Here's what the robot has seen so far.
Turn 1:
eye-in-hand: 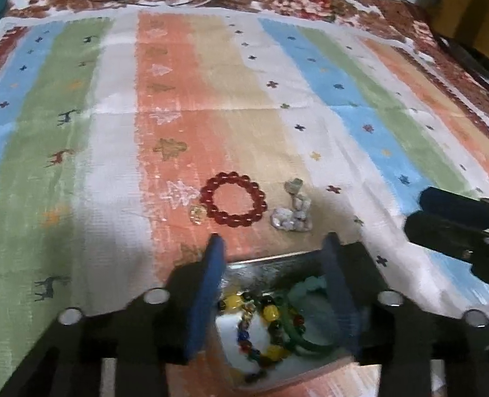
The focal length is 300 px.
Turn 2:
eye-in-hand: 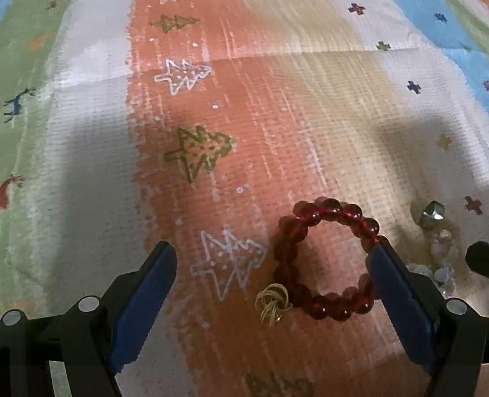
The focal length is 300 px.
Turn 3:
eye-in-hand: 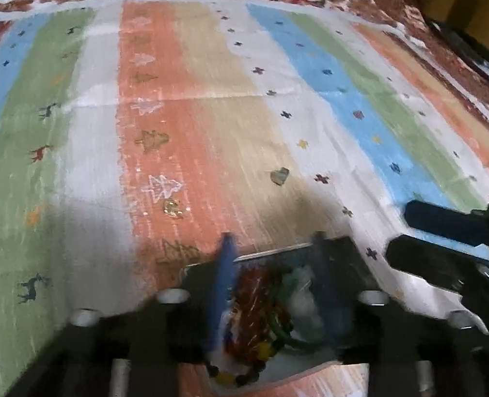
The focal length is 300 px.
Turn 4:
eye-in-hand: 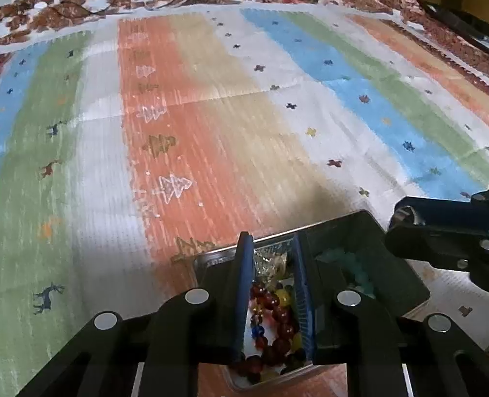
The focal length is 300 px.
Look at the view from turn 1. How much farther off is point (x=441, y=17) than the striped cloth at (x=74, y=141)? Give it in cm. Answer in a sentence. The offset in depth of point (x=441, y=17) relative to the striped cloth at (x=74, y=141) is 56.3 centimeters.
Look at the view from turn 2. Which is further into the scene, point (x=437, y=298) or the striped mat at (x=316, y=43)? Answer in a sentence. Given point (x=437, y=298) and the striped mat at (x=316, y=43), the farther one from the lens is the striped mat at (x=316, y=43).
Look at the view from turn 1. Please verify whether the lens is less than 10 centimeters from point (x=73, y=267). no
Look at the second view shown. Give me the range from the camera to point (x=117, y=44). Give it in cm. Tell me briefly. Point (x=117, y=44) has a depth from the camera of 20.9 centimeters.
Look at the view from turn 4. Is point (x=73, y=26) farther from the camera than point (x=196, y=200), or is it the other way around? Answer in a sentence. Of point (x=73, y=26) and point (x=196, y=200), the one sitting further away is point (x=73, y=26).
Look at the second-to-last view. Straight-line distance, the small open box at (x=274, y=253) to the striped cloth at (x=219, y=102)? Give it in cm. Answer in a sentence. distance from the small open box at (x=274, y=253) to the striped cloth at (x=219, y=102) is roughly 26.3 centimeters
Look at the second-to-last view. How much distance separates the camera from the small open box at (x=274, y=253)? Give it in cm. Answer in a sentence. The small open box at (x=274, y=253) lies at roughly 21.3 centimeters from the camera.
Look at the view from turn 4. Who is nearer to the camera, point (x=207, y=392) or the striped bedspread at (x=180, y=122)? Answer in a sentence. Of the two, point (x=207, y=392) and the striped bedspread at (x=180, y=122), the one nearest the camera is point (x=207, y=392).
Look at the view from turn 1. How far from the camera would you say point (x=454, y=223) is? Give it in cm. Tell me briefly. Point (x=454, y=223) is at a depth of 12.7 centimeters.
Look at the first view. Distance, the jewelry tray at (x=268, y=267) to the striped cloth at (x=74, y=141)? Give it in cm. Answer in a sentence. The actual distance between the jewelry tray at (x=268, y=267) and the striped cloth at (x=74, y=141) is close to 28.0 centimeters.
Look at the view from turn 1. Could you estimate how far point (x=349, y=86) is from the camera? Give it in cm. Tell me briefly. The range from the camera to point (x=349, y=86) is 54.9 centimeters.
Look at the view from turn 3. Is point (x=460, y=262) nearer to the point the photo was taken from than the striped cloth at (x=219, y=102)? yes
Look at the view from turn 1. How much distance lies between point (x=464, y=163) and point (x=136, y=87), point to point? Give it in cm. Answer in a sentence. A straight line from point (x=464, y=163) to point (x=136, y=87) would be 62.4 centimeters long.
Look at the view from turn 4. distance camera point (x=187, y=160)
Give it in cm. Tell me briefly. Point (x=187, y=160) has a depth from the camera of 32.6 centimeters.
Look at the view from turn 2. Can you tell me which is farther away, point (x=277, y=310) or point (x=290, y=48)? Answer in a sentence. Of the pair point (x=277, y=310) and point (x=290, y=48), the one farther out is point (x=290, y=48).
